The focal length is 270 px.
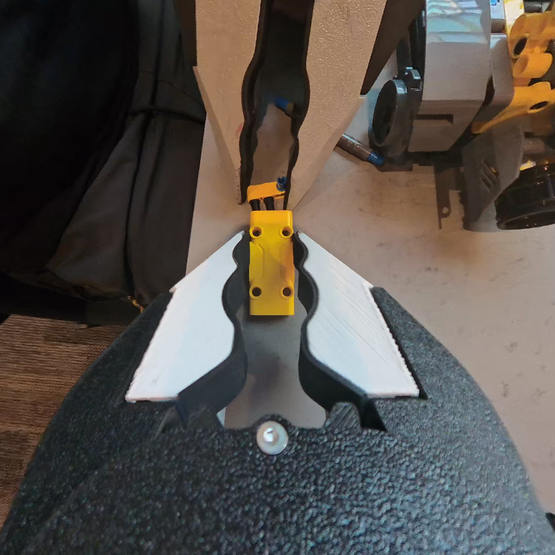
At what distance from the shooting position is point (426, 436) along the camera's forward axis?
0.06 m

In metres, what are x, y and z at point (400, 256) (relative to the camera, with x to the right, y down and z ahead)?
(0.069, -0.012, 0.153)

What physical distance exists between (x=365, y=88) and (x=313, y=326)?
0.314 ft

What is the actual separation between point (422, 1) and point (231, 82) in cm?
7.2

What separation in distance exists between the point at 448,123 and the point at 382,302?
83 mm

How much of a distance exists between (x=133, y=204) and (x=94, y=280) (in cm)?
8.9

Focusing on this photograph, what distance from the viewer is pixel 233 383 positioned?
0.07 meters

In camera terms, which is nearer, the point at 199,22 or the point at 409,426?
the point at 409,426

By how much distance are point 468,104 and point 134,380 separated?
0.15m

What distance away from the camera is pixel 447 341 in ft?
0.49

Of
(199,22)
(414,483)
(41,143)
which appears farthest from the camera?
(41,143)

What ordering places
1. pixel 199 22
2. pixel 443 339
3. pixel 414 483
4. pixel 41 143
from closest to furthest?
1. pixel 414 483
2. pixel 199 22
3. pixel 443 339
4. pixel 41 143

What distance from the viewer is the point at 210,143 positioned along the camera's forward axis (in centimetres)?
15.8

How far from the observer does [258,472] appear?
1.93 inches

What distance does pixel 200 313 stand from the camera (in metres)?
0.09

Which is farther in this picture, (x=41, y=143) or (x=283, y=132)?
(x=41, y=143)

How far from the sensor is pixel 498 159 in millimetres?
116

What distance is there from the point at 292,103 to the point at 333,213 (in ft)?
0.23

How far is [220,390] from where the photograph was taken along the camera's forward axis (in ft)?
0.23

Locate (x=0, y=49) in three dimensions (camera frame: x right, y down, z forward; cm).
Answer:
(-17.4, -14.3, 16.1)

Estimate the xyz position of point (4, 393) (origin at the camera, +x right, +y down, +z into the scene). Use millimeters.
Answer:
(-802, 338, 808)

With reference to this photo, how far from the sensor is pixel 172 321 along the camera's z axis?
3.24 inches

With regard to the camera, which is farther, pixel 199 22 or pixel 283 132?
pixel 283 132
